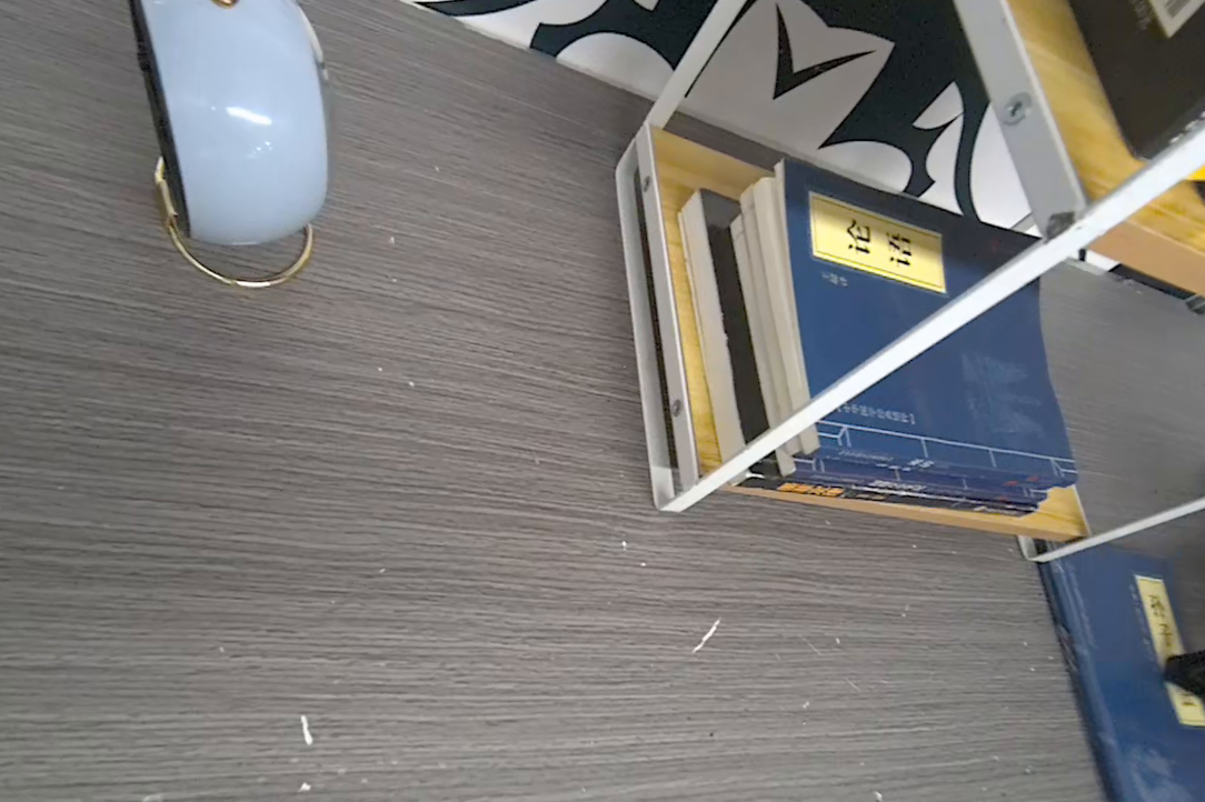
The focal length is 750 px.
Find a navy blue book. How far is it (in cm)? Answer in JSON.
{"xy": [1176, 790], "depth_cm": 43.6}
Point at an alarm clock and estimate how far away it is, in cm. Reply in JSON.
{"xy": [228, 49], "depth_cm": 23.6}
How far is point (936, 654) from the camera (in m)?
0.414
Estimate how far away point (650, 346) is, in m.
0.399
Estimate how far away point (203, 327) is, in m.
0.303
